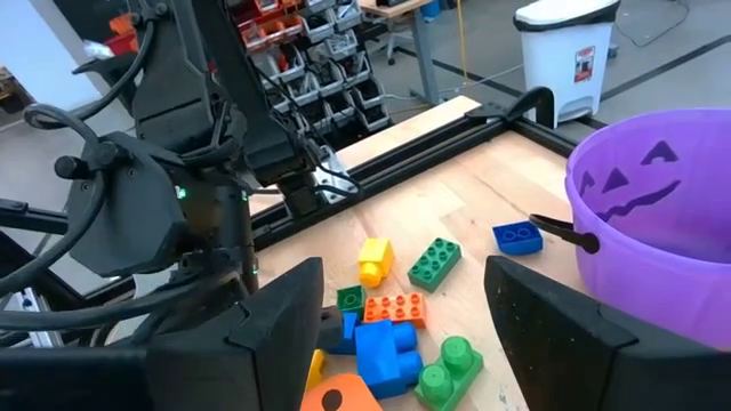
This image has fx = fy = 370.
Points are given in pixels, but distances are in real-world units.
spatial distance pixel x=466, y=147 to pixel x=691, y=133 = 0.31 m
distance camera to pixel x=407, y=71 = 3.33 m
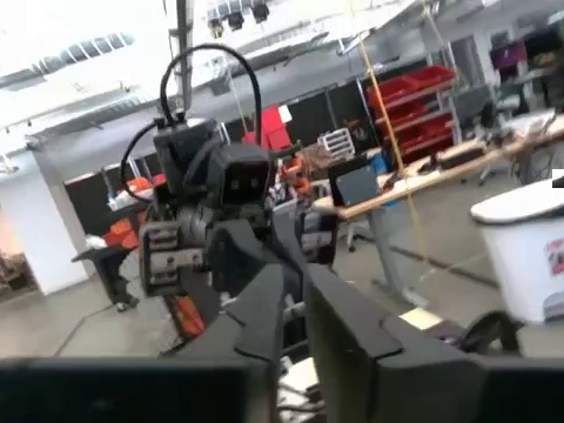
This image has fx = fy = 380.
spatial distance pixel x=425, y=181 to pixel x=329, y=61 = 3.34 m
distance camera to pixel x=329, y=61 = 5.07 m
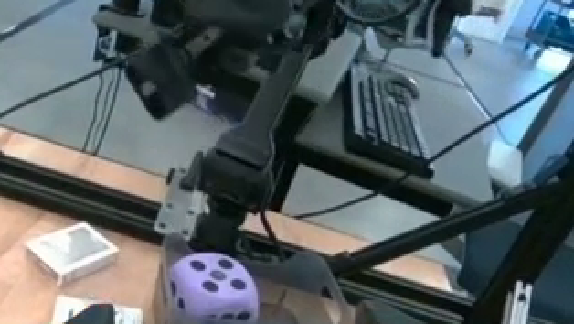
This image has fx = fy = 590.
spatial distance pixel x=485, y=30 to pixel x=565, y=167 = 4.97 m
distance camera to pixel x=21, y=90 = 3.01 m
